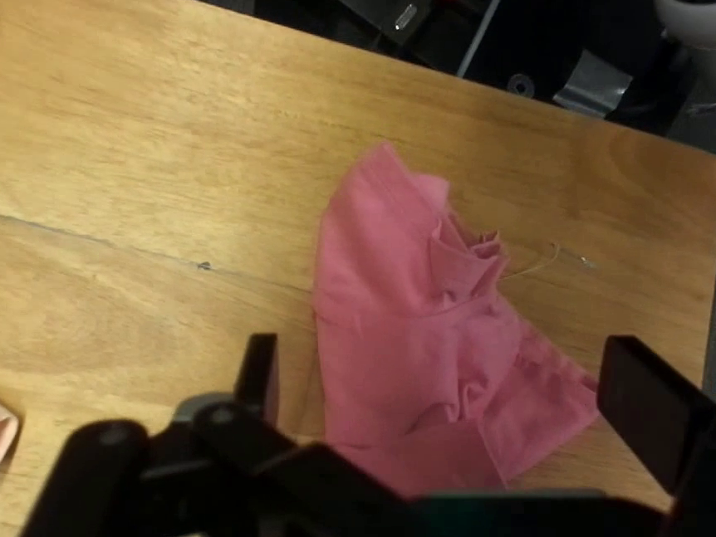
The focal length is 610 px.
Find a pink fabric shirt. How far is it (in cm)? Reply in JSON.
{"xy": [459, 397], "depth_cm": 28.3}
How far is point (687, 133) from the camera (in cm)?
130.7
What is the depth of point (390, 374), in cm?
28.3
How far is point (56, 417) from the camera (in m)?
0.304
